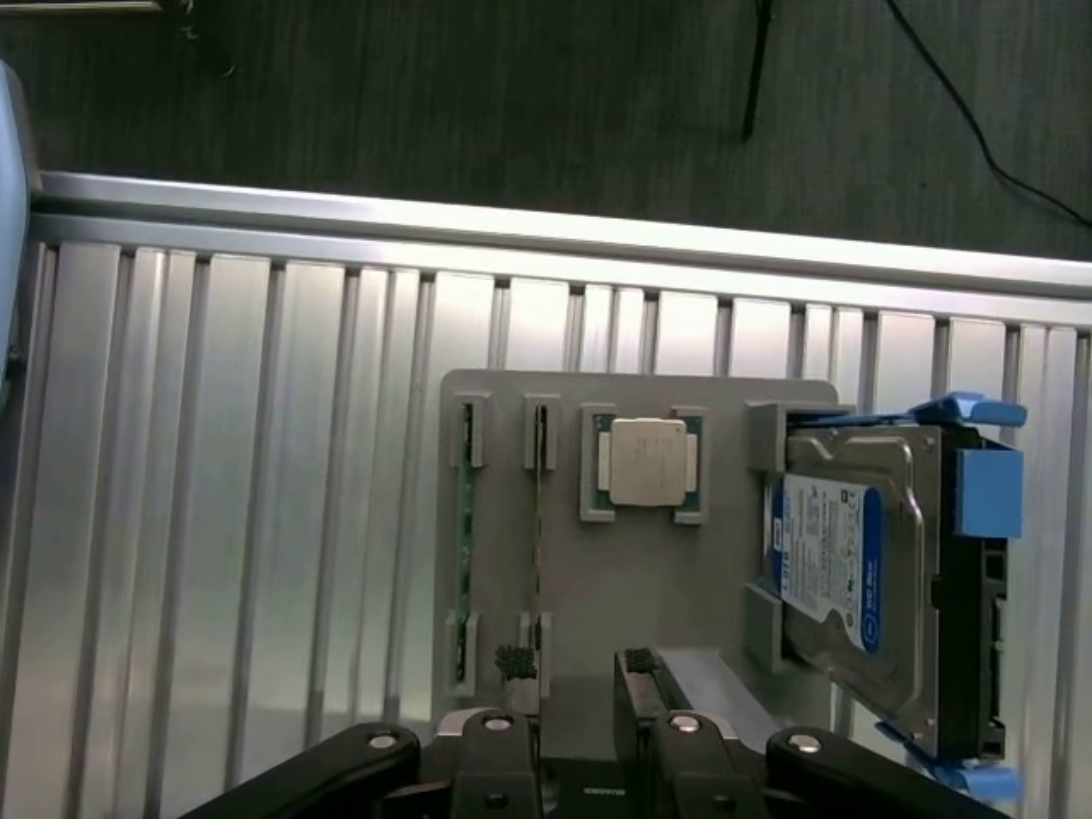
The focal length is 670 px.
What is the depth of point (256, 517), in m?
0.350
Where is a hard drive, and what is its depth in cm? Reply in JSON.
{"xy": [889, 596], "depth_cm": 22.4}
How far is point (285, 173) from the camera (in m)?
1.186
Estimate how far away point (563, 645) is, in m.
0.344
